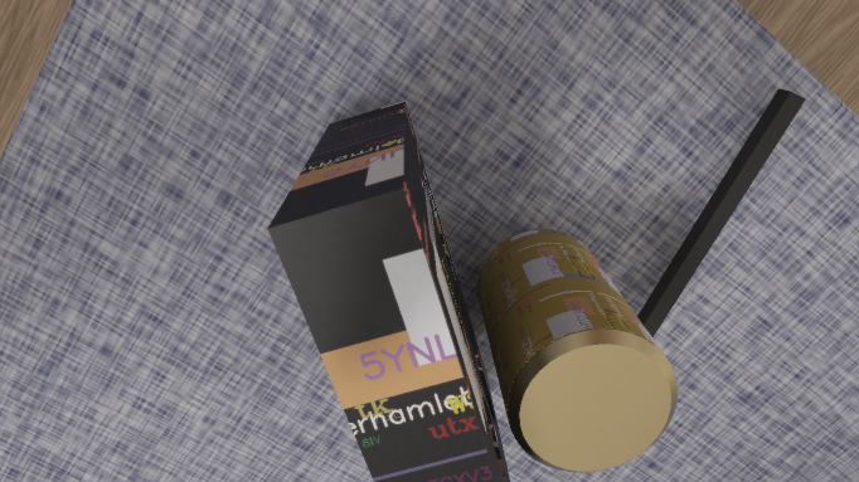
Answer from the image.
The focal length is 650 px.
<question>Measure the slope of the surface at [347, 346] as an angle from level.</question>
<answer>0 deg</answer>
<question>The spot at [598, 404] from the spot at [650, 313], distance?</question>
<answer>128 millimetres</answer>
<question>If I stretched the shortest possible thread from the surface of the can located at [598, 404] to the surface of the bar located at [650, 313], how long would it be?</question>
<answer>29 millimetres</answer>
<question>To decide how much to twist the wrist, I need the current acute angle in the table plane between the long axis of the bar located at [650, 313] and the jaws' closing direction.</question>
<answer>67 deg</answer>
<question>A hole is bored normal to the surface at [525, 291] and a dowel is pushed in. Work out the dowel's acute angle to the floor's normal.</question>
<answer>90 deg</answer>
